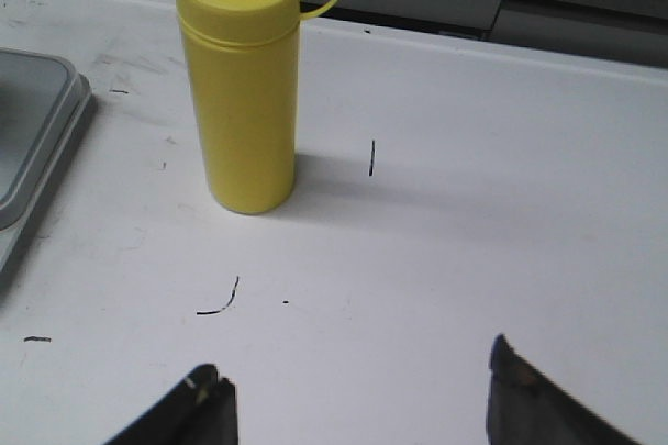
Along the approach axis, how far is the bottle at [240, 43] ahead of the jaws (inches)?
7.3 inches
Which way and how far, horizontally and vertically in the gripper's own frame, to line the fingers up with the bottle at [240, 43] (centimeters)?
5.7 centimeters to the left, 7.3 centimeters up
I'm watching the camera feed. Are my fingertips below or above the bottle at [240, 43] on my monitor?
below
